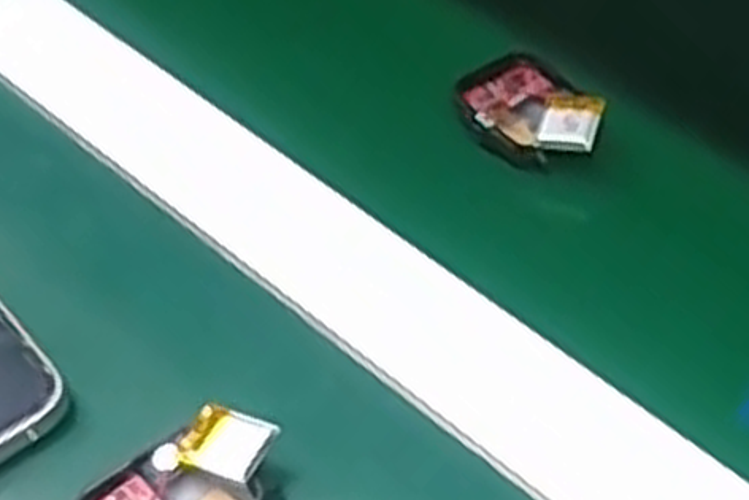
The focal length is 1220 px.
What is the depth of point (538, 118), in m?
0.40
